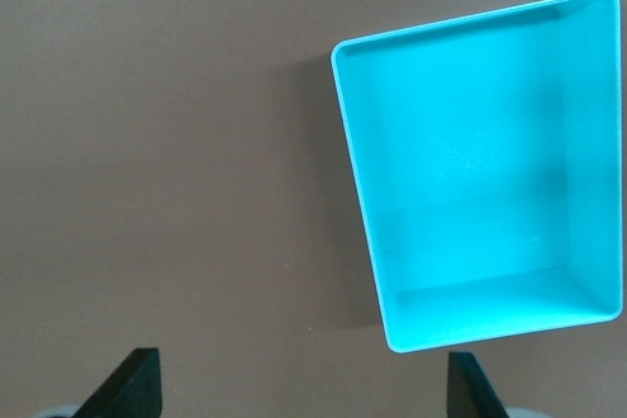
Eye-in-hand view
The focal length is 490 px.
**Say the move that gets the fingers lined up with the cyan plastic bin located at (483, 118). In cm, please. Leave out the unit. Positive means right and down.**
(16.8, -8.8)

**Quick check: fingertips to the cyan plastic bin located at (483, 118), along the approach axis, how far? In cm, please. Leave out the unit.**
37.7

